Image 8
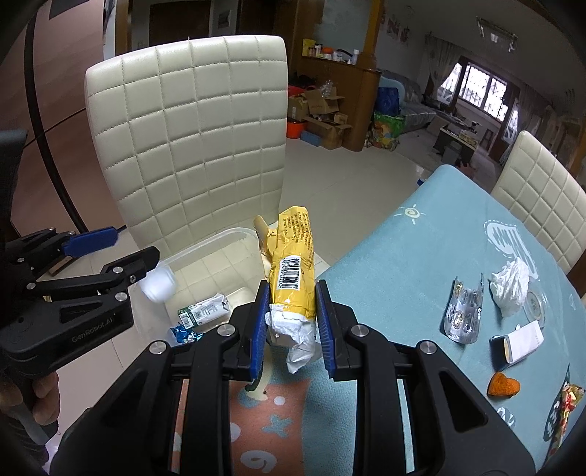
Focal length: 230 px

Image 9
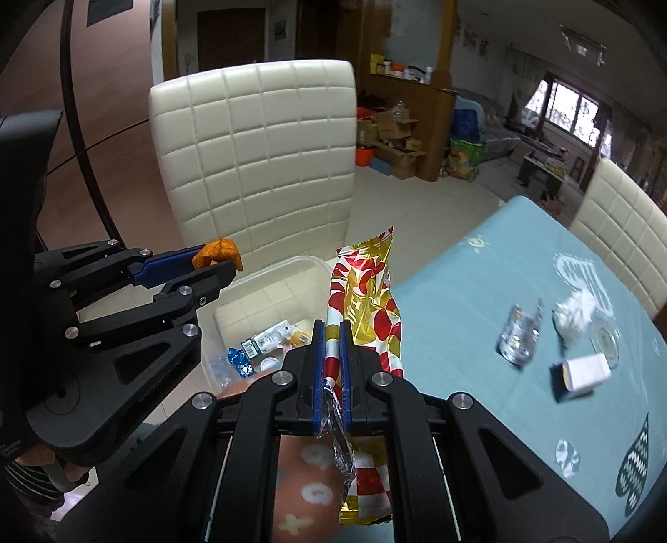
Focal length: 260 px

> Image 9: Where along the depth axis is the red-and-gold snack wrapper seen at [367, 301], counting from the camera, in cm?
I'd estimate 16.6cm.
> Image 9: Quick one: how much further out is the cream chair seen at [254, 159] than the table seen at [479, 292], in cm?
About 17.0cm.
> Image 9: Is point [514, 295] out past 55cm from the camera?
No.
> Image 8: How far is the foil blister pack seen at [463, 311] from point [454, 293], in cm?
roughly 2.4cm
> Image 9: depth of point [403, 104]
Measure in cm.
182.4cm or so.
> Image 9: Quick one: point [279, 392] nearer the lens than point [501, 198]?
Yes.
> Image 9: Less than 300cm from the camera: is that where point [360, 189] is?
Yes.
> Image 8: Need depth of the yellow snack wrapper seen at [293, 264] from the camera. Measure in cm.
11.5cm.
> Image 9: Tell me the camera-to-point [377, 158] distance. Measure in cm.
About 212.6cm from the camera.
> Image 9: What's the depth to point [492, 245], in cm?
Approximately 30.7cm.
